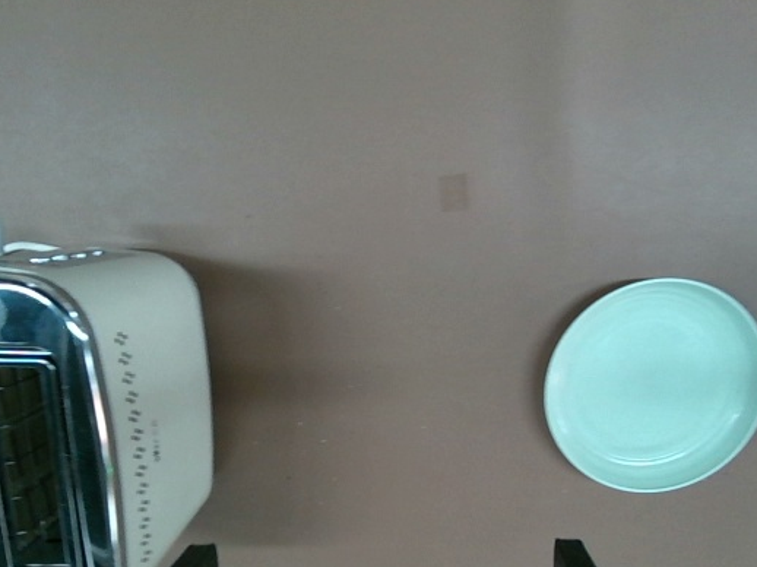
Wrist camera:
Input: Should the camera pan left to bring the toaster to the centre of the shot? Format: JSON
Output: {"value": "yes"}
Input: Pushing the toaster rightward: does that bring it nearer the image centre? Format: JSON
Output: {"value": "yes"}
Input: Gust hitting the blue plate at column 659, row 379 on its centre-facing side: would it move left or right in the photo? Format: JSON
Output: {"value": "right"}
